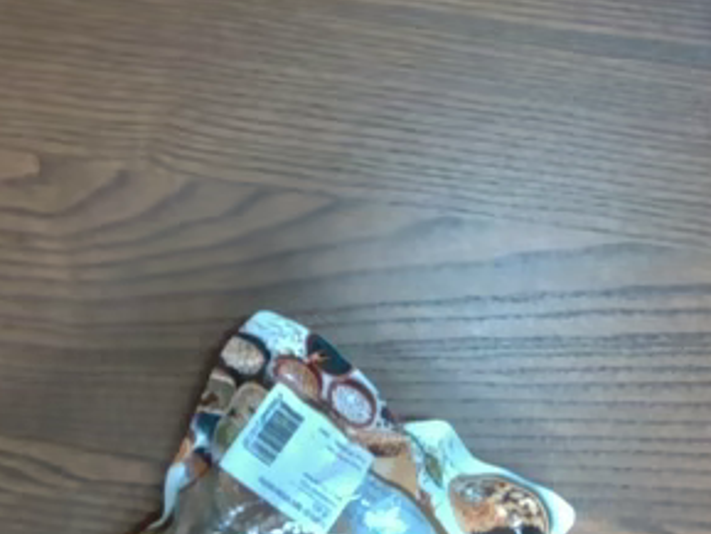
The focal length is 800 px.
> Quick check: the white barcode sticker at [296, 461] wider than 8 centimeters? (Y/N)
N
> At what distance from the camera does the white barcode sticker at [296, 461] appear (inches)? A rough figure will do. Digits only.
12
